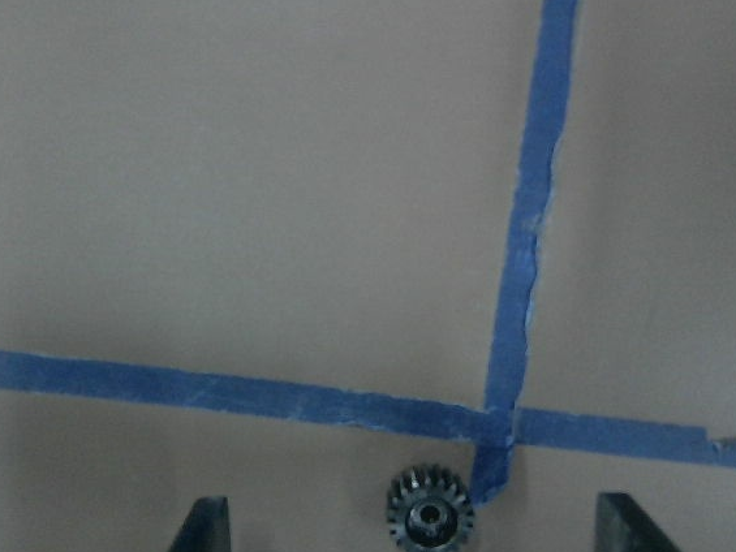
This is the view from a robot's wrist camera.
pixel [429, 162] depth from viewpoint:
6.0 inches.
range to pixel [532, 201]:
6.1 inches.
estimated depth of pixel [637, 414]:
6.2 inches.
pixel [167, 504] depth:
6.2 inches.
pixel [542, 150] distance from lens:
6.0 inches.
pixel [352, 274] z-depth:
6.1 inches.
